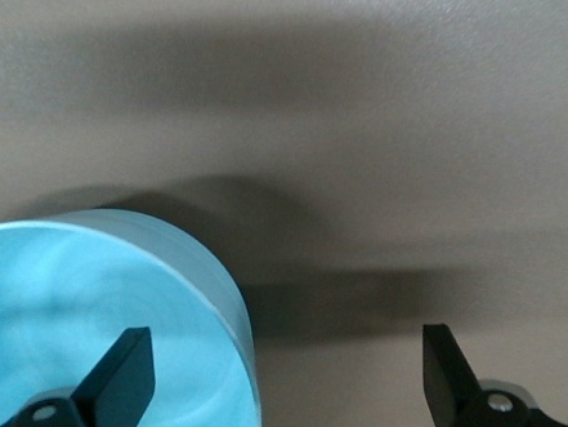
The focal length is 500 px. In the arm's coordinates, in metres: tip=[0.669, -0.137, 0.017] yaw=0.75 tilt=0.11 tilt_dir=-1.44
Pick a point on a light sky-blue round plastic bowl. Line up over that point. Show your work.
Light sky-blue round plastic bowl: at (49, 320)
Where the gripper would land: (295, 306)
Offset right in the image ≈ -0.095 m
Offset up in the image ≈ -0.006 m
Image right, in the arm's axes = (cos(yaw), sin(yaw)) = (cos(0.75), sin(0.75)) = (0.732, 0.682)
Image up, in the arm's axes = (-sin(yaw), cos(yaw)) = (-0.682, 0.732)
Move = offset right × image right + offset up × image up = -0.095 × (0.732, 0.682) + (-0.006) × (-0.682, 0.732) = (-0.065, -0.069) m
New position = tip + move = (0.669, -0.137) + (-0.065, -0.069) = (0.604, -0.206) m
Length of the move = √((-0.065)² + (-0.069)²) = 0.095 m
Already lined up (within 0.02 m)? 0.095 ≥ 0.02, so no
